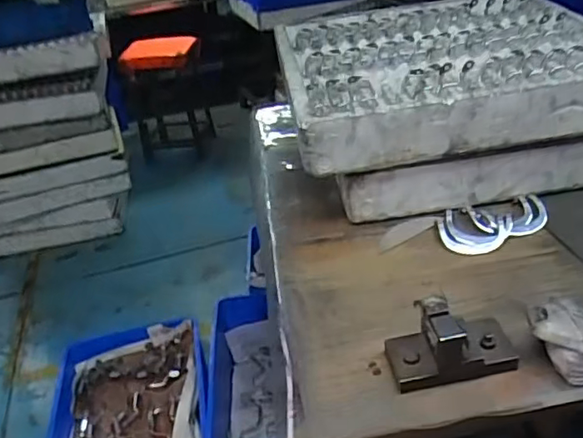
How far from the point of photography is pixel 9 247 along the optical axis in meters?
2.45

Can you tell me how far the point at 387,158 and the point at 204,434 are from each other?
3.072 ft

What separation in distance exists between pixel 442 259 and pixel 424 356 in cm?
22.2

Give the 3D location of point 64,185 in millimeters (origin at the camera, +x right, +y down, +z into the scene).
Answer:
(-887, -132, 2356)

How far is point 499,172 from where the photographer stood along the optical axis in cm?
86.7

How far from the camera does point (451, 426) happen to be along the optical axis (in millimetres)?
574

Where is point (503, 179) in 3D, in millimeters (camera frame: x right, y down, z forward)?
(327, -60, 874)

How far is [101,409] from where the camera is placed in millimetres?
1493

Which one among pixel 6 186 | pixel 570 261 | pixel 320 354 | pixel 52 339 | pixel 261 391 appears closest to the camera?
pixel 320 354

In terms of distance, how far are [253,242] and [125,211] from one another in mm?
977

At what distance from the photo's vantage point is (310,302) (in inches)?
29.37

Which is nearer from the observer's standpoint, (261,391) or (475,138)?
(475,138)

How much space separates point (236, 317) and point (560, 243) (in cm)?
110.7

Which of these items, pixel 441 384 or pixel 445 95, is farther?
pixel 445 95

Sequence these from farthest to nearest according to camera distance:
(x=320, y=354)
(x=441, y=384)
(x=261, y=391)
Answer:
(x=261, y=391), (x=320, y=354), (x=441, y=384)

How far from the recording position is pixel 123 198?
2479 millimetres

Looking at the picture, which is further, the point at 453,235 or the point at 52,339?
the point at 52,339

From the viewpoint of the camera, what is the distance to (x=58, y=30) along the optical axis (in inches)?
100.92

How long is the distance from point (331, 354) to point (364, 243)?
0.747ft

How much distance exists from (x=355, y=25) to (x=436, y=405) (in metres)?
0.89

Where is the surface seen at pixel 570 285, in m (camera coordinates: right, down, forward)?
(0.353, 0.084, 0.714)

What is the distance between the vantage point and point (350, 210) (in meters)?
0.89

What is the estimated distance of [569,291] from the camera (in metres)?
0.70
